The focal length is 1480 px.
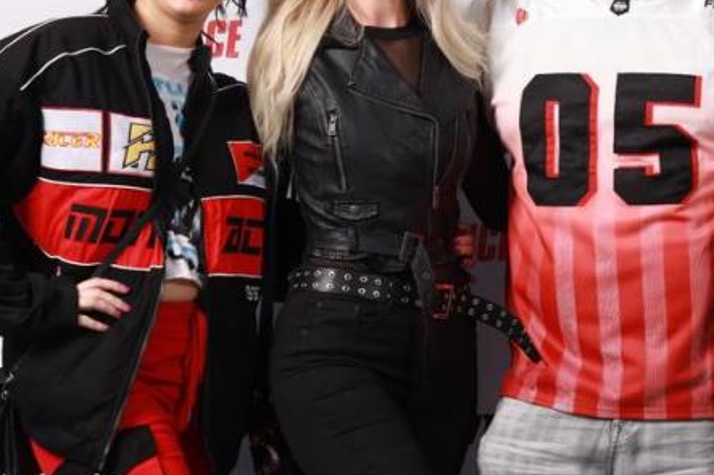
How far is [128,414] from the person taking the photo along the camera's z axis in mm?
2600

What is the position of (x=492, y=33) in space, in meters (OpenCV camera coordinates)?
(0.27, -0.41, 2.94)

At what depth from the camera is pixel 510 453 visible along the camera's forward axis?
2812 millimetres

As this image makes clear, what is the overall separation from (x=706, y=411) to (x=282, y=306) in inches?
32.4

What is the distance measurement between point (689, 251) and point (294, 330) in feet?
2.44

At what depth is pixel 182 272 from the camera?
2658 millimetres

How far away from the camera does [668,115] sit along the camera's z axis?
2716mm

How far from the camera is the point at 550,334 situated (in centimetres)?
282

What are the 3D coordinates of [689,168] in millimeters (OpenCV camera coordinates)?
(619, -130, 2725)

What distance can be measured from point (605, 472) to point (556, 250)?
434mm

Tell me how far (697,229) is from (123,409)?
108cm

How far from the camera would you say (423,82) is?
2787mm

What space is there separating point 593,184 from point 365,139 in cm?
44

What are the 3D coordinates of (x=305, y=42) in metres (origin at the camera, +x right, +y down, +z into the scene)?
(-0.09, -0.36, 2.79)

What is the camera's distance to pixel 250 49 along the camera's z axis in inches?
124

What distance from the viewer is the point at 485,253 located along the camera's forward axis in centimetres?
334

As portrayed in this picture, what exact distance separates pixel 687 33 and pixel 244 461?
4.55ft

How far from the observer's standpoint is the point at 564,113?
277cm
